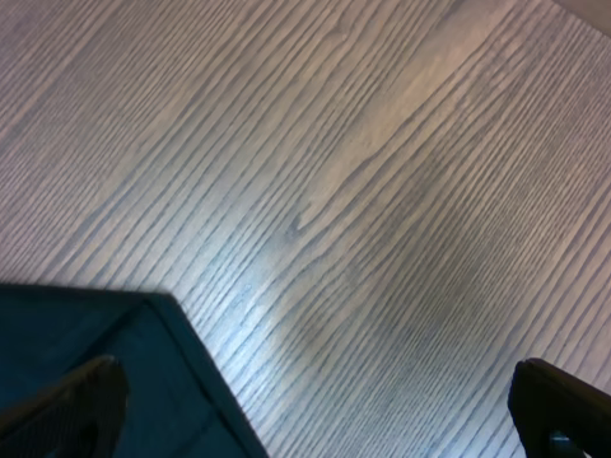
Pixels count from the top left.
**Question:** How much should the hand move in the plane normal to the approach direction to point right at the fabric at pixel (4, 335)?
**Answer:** 21 cm left, then 11 cm down

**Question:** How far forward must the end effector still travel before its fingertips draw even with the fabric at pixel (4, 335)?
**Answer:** 15 cm

